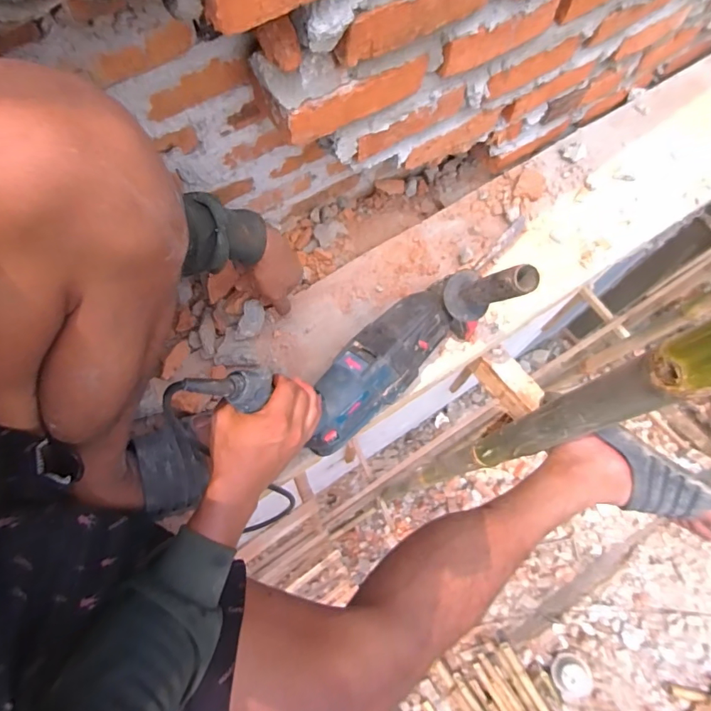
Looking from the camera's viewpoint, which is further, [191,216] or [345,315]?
[345,315]

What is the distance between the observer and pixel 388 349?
551 mm

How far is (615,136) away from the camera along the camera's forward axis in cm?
80.4

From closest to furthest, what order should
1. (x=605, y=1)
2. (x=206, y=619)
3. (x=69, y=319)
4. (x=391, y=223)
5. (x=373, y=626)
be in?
(x=69, y=319), (x=206, y=619), (x=373, y=626), (x=605, y=1), (x=391, y=223)

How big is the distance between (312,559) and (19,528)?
236.8 centimetres

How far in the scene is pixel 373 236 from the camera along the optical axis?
2.515ft

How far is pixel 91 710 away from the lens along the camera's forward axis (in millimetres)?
316

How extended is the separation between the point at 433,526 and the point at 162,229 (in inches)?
17.90

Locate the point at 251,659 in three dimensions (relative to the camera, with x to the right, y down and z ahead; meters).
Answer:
(-0.095, 0.277, 0.399)

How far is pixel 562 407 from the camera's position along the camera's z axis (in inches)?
21.30

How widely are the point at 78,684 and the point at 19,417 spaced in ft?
0.723

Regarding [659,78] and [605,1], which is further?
[659,78]

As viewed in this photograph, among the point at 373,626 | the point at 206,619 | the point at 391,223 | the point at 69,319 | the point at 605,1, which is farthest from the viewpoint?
the point at 391,223

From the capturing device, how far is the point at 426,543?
52.6 centimetres

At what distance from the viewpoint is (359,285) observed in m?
0.691

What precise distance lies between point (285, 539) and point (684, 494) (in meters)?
1.925

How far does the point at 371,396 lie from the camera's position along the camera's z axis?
55.9cm

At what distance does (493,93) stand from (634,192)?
0.338m

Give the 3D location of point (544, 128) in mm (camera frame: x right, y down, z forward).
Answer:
(315, -378, 770)

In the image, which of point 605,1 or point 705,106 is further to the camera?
point 705,106

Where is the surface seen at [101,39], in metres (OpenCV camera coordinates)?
(-0.213, -0.264, 0.374)

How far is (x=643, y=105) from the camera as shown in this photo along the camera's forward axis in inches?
32.54

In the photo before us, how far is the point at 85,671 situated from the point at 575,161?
932mm
